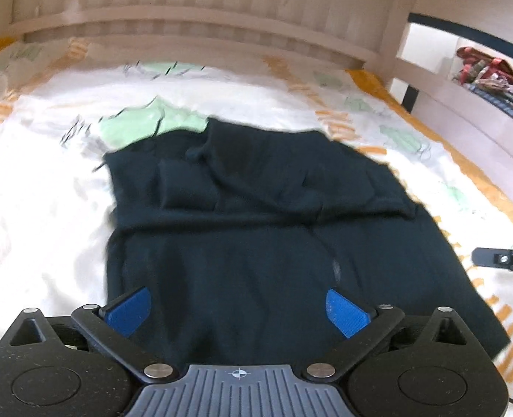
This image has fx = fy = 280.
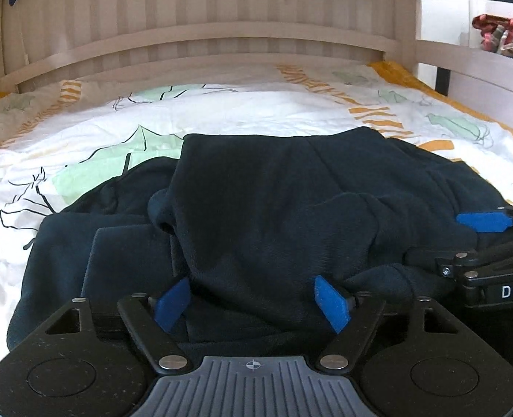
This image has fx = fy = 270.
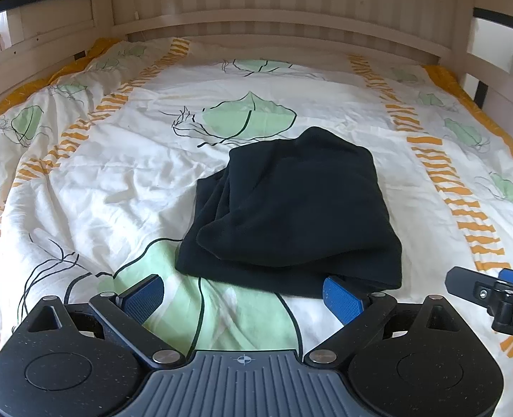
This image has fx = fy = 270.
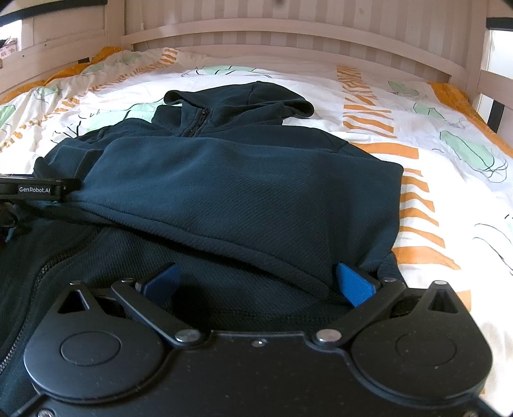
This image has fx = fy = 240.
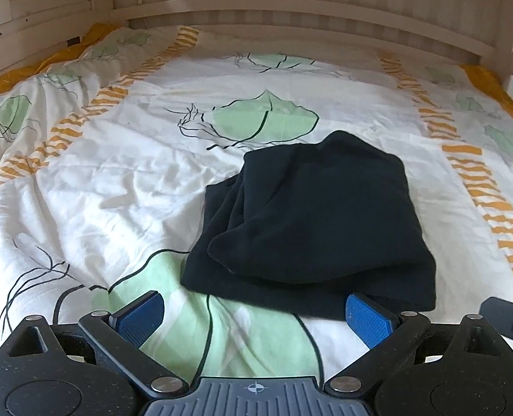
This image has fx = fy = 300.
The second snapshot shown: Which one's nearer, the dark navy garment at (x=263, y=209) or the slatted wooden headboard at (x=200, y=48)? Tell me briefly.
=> I'd say the dark navy garment.
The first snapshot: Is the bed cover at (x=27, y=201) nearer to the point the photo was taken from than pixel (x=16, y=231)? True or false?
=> false
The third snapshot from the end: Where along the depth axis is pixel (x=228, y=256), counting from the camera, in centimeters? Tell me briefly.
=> Depth: 22.0 centimeters.
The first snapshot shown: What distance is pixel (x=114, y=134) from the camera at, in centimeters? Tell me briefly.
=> The depth is 39.0 centimeters.
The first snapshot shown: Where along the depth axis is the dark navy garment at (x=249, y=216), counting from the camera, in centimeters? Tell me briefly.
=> I'd estimate 28.6 centimeters.
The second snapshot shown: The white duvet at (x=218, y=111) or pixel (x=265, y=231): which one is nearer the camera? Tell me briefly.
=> Pixel (x=265, y=231) sits closer.
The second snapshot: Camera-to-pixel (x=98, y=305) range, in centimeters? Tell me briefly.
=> It's about 8.2 centimeters away.
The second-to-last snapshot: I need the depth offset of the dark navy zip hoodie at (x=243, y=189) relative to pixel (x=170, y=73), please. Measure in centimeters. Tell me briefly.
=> About -59.6 centimeters.
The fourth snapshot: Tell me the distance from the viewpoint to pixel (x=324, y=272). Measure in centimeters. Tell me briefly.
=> Estimated at 11.5 centimeters.
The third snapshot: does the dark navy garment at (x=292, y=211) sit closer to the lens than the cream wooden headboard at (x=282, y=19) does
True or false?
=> true
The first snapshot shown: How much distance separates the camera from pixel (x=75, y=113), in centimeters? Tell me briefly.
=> Maybe 43.6 centimeters.
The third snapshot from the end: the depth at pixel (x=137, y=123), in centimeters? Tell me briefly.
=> 53.7 centimeters, roughly.
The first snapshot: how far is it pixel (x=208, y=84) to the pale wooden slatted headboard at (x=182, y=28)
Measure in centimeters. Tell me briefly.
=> Close to 61.5 centimeters.
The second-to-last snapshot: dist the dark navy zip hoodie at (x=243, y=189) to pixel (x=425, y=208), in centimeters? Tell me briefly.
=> About 17.4 centimeters, straight-line.
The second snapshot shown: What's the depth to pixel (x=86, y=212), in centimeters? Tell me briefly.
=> Depth: 21.5 centimeters.
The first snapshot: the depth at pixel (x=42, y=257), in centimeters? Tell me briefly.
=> 18.9 centimeters, roughly.
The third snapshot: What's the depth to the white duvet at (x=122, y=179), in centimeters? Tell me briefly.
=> About 38.2 centimeters from the camera.
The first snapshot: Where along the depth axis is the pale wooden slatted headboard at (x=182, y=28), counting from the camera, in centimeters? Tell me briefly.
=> Close to 97.1 centimeters.
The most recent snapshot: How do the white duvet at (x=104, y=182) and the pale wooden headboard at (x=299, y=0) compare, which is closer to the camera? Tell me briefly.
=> The white duvet, it seems.
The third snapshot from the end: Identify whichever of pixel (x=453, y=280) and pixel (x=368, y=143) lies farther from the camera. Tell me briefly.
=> Pixel (x=368, y=143) is farther.
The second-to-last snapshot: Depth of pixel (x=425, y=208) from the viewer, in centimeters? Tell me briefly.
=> Maybe 18.5 centimeters.
